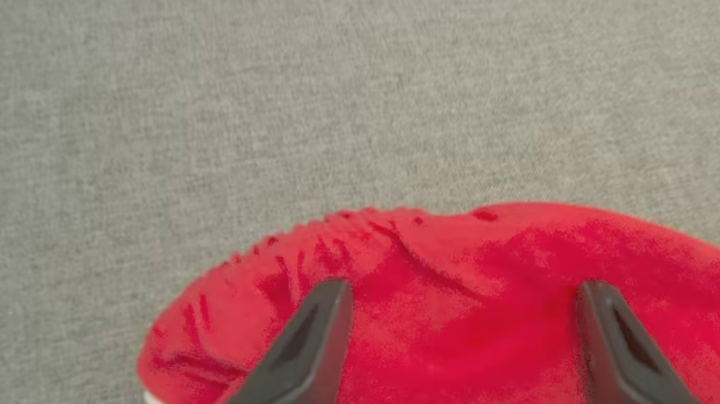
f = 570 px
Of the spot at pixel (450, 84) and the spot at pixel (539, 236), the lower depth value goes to the spot at pixel (539, 236).
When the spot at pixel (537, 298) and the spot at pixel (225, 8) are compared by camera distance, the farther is the spot at pixel (225, 8).
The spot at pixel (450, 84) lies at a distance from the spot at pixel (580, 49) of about 2.1 inches.
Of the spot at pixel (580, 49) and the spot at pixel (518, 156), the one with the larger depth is the spot at pixel (580, 49).
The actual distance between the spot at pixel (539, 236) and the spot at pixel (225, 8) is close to 5.8 inches.
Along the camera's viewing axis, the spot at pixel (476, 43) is 7.9 inches out.
